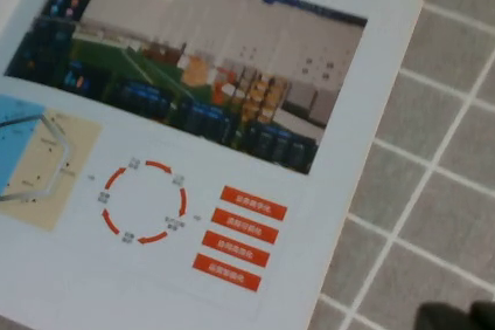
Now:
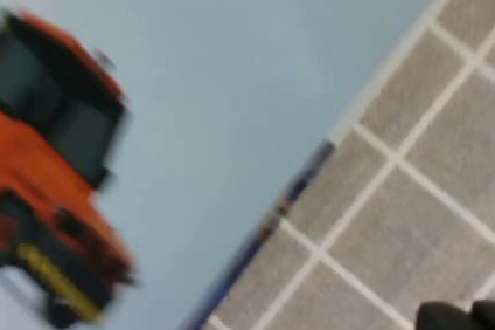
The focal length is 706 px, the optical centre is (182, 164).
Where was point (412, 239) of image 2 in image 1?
[459, 217]
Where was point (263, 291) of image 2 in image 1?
[359, 271]
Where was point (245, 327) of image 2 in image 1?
[351, 298]
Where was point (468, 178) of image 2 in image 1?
[487, 170]
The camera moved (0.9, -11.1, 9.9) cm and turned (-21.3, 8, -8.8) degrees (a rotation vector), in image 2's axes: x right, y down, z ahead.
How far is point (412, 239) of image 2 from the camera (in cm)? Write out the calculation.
Match in image 1: (459, 217)
Lens distortion: small
Without the rotation = (459, 217) rotated by (21.3, -8, 8.8) degrees = (366, -13)
Parallax in y = -13 − 239 = -252 px
Pixels from centre = -13 − 164 = -177 px
Depth = (focal length × move down − pixels from centre × move ahead) / parallax = (706 × (-11.1) − (-177) × 9.9) / (-252) = (-7836.6 − (-1752.3)) / (-252) = -6084.3 / (-252) = 24.1 cm
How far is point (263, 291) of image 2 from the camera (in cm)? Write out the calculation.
Match in image 1: (359, 271)
Lens distortion: small
Without the rotation = (359, 271) rotated by (21.3, -8, 8.8) degrees = (260, 25)
Parallax in y = 25 − 291 = -266 px
Pixels from centre = 25 − 164 = -139 px
Depth = (focal length × move down − pixels from centre × move ahead) / parallax = (706 × (-11.1) − (-139) × 9.9) / (-266) = (-7836.6 − (-1376.1)) / (-266) = -6460.5 / (-266) = 24.3 cm
